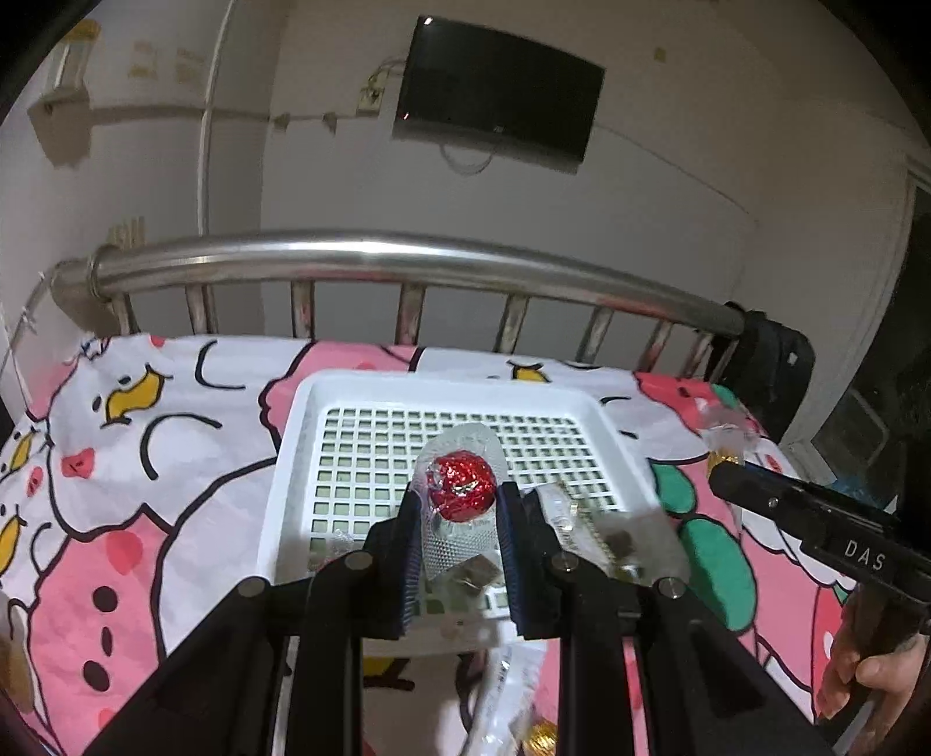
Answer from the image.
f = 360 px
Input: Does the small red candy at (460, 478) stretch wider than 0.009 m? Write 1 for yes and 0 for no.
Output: 1
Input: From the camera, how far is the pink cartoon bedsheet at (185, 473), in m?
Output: The pink cartoon bedsheet at (185, 473) sits about 0.237 m away.
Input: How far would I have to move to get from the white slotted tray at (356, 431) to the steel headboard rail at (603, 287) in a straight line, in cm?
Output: It comes to 37.4 cm.
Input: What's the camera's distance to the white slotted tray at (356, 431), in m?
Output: Depth: 0.316 m.
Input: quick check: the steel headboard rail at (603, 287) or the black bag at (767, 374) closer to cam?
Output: Closer: the steel headboard rail
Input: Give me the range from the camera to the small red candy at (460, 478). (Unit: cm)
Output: Roughly 11.6 cm.
